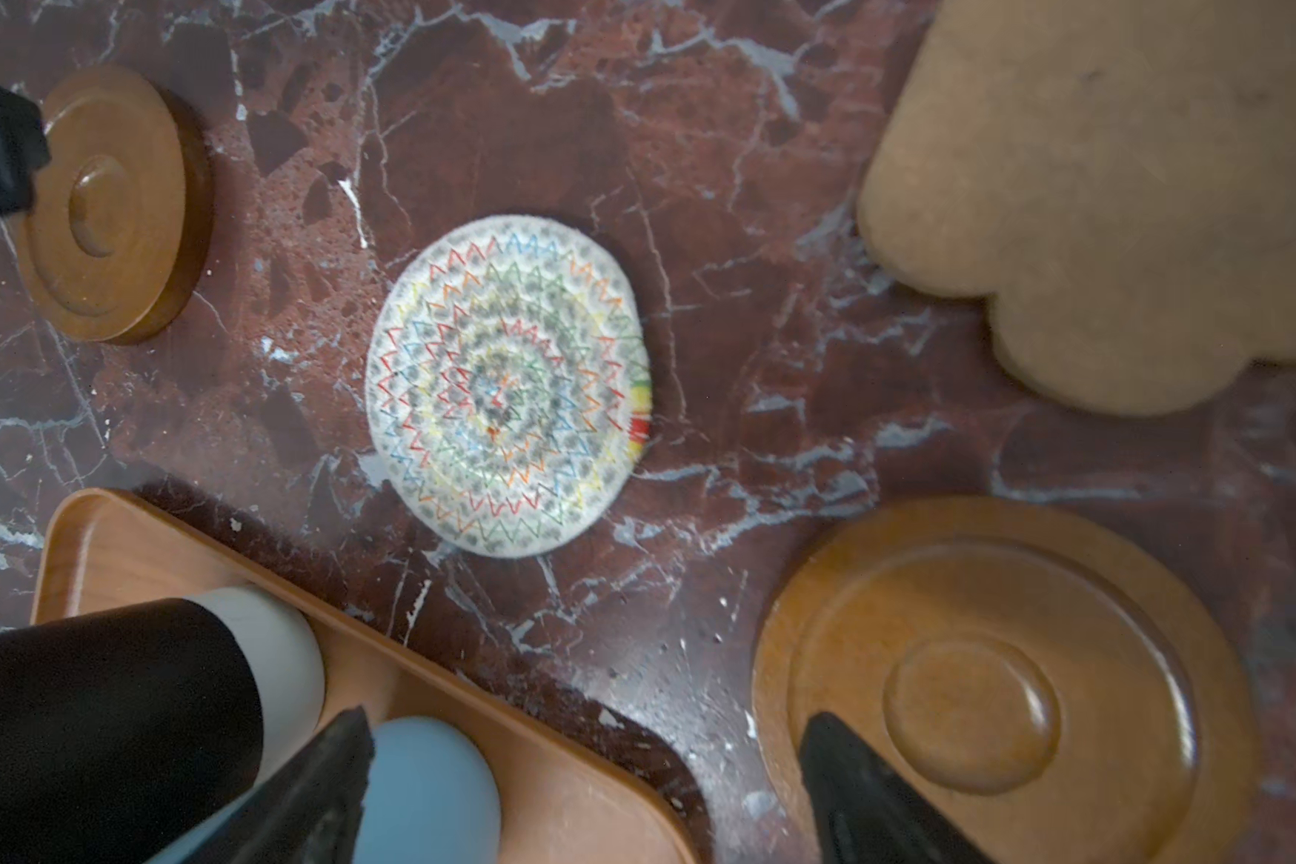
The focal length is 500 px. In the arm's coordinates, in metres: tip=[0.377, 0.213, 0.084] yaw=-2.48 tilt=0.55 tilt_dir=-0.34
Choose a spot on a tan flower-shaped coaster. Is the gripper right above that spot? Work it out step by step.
Tan flower-shaped coaster: at (1088, 180)
Where the gripper would land: (643, 608)
Offset right in the image ≈ 0.111 m
Offset up in the image ≈ 0.112 m
Image right, in the arm's axes = (cos(yaw), sin(yaw)) = (cos(-2.48), sin(-2.48)) = (-0.789, -0.614)
Image up, in the arm's axes = (-sin(yaw), cos(yaw)) = (0.614, -0.789)
Move = offset right × image right + offset up × image up = 0.111 × (-0.789, -0.614) + 0.112 × (0.614, -0.789) = (-0.019, -0.157) m
Target = tip + move = (0.377, 0.213) + (-0.019, -0.157) = (0.358, 0.056) m
Distance to move = √((-0.019)² + (-0.157)²) = 0.158 m
Lined up (within 0.02 m)? 0.158 ≥ 0.02, so no
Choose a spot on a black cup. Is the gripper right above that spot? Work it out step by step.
Black cup: at (75, 736)
Where the gripper would land: (643, 608)
Offset right in the image ≈ -0.125 m
Offset up in the image ≈ -0.016 m
Image right, in the arm's axes = (cos(yaw), sin(yaw)) = (cos(-2.48), sin(-2.48)) = (-0.789, -0.614)
Image up, in the arm's axes = (-sin(yaw), cos(yaw)) = (0.614, -0.789)
Move = offset right × image right + offset up × image up = -0.125 × (-0.789, -0.614) + (-0.016) × (0.614, -0.789) = (0.089, 0.089) m
Target = tip + move = (0.377, 0.213) + (0.089, 0.089) = (0.466, 0.302) m
Distance to move = √(0.089² + 0.089²) = 0.126 m
Lined up (within 0.02 m)? 0.126 ≥ 0.02, so no
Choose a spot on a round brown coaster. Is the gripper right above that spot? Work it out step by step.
Round brown coaster: at (115, 230)
Where the gripper would land: (643, 608)
Offset right in the image ≈ -0.229 m
Offset up in the image ≈ 0.138 m
Image right, in the arm's axes = (cos(yaw), sin(yaw)) = (cos(-2.48), sin(-2.48)) = (-0.789, -0.614)
Image up, in the arm's axes = (-sin(yaw), cos(yaw)) = (0.614, -0.789)
Move = offset right × image right + offset up × image up = -0.229 × (-0.789, -0.614) + 0.138 × (0.614, -0.789) = (0.265, 0.032) m
Target = tip + move = (0.377, 0.213) + (0.265, 0.032) = (0.642, 0.245) m
Distance to move = √(0.265² + 0.032²) = 0.267 m
Lined up (within 0.02 m)? 0.267 ≥ 0.02, so no
